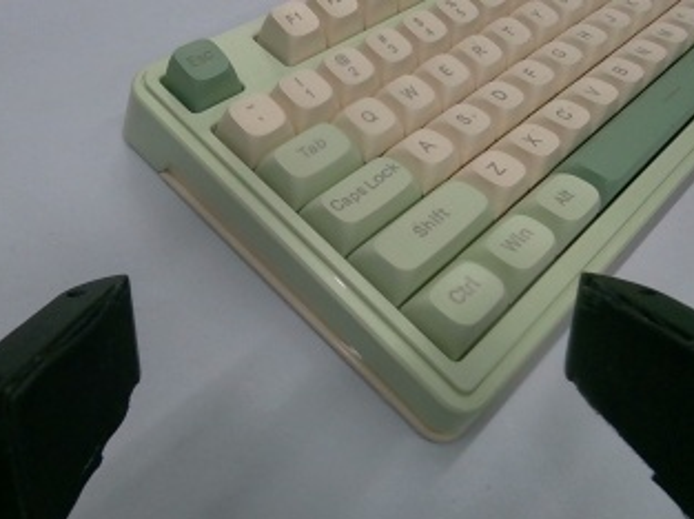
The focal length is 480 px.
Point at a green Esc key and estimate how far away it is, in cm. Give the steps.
Pixel: (202, 83)
Edge pixels: (182, 46), (213, 103)
Span in the image = √((213 − 182)² + (103 − 46)²) = 65 px
True span ≈ 1.9 cm
Distance from the camera = focal length × true span / span in the image = 480 × 1.9 / 65 = 14.0 cm
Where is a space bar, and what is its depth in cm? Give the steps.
Pixel: (613, 156)
Edge pixels: (641, 96), (677, 132)
Span in the image = √((677 − 641)² + (132 − 96)²) = 51 px
True span ≈ 1.7 cm
Distance from the camera = focal length × true span / span in the image = 480 × 1.7 / 51 = 16.0 cm
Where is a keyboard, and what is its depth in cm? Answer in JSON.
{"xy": [431, 149], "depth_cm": 14.1}
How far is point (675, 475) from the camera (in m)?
0.069
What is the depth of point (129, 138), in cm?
17.3
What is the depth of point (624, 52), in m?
0.178
